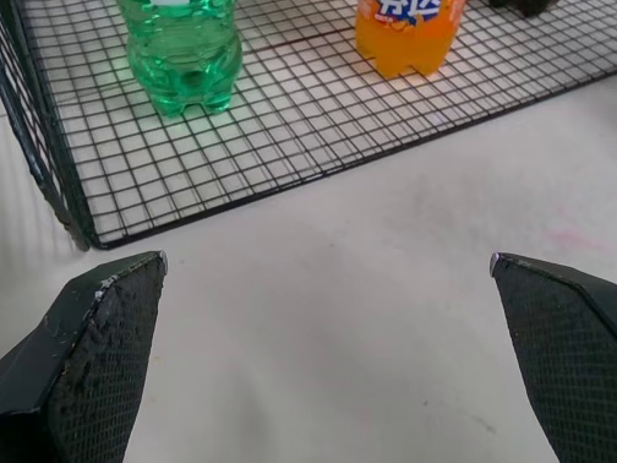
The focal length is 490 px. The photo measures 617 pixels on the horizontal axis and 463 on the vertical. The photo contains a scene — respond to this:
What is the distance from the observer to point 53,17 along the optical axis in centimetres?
32.1

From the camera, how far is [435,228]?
9.53 inches

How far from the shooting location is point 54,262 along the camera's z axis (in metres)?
0.216

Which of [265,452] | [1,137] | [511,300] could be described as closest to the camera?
[511,300]

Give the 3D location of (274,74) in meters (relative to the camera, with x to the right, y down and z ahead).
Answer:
(-0.021, -0.098, 0.300)

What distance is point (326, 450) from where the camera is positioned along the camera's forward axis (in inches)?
7.02

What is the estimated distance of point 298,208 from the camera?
243 mm

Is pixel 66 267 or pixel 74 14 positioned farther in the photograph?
pixel 74 14

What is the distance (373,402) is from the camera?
189mm

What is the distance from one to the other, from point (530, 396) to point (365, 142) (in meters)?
0.199

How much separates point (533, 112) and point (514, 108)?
1.1cm

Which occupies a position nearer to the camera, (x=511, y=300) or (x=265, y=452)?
(x=511, y=300)

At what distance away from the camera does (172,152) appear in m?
0.258

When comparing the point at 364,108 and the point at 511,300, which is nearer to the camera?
the point at 511,300

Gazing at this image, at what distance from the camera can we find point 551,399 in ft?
0.271

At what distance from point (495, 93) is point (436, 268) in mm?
140

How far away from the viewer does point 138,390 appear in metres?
0.086

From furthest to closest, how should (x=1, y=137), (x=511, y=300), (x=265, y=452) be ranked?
(x=1, y=137) > (x=265, y=452) > (x=511, y=300)

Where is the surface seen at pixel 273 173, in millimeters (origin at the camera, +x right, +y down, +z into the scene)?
(-18, -31, 254)

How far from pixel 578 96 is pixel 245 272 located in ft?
0.787

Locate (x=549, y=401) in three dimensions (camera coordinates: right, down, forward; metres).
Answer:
(0.041, 0.029, 0.084)

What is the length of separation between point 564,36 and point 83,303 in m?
0.376
